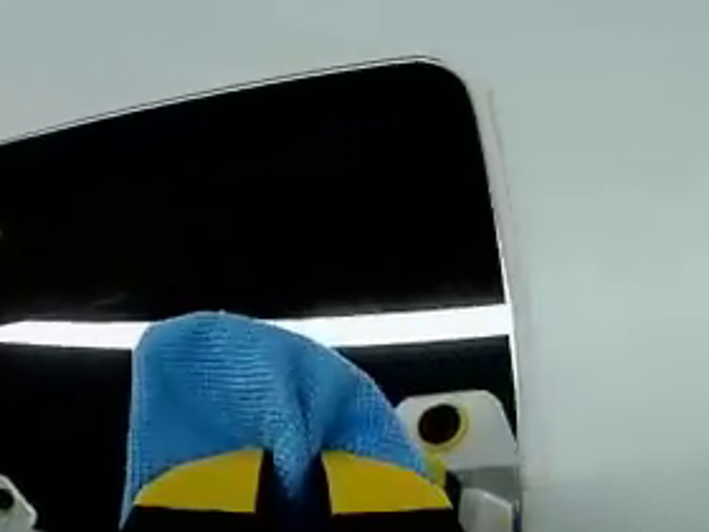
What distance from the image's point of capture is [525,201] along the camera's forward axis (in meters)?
0.147

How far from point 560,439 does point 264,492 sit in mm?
79

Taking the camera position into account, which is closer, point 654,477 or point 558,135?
point 654,477

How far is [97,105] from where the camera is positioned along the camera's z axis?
7.17 inches

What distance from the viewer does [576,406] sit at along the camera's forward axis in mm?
130

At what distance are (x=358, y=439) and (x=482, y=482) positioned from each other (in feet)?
0.122

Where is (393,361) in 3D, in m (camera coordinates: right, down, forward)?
(0.010, 0.024, 0.136)

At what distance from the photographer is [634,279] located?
0.452 ft

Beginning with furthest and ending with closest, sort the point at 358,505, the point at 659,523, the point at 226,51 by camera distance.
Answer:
the point at 226,51 > the point at 659,523 > the point at 358,505

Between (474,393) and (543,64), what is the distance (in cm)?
10.7

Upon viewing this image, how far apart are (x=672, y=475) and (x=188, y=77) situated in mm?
205

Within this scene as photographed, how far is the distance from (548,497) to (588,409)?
2.5cm

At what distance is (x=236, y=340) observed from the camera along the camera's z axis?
0.374 ft

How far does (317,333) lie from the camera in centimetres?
14.1

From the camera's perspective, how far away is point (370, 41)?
0.566 ft

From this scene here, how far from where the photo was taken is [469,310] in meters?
0.137

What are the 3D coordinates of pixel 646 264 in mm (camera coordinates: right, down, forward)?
(85, 2, 138)

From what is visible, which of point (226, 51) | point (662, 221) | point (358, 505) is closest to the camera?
point (358, 505)

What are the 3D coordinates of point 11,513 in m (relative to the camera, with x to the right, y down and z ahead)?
(-0.109, 0.087, 0.137)

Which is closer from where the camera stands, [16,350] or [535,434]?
[535,434]

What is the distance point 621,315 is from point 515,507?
0.058 meters

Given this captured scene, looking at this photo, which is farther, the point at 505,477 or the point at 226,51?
the point at 226,51

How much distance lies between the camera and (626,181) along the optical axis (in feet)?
0.479
